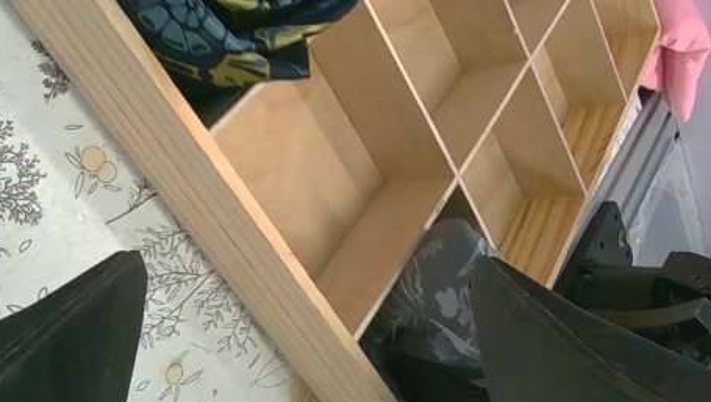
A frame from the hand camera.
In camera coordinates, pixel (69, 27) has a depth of 21.9 centimeters.
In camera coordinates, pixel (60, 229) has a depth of 24.0 centimeters.
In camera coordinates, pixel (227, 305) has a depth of 29.5 centimeters.
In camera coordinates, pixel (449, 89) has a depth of 42.2 centimeters.
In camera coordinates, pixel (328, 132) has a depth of 34.7 centimeters.
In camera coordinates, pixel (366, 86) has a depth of 33.5 centimeters.
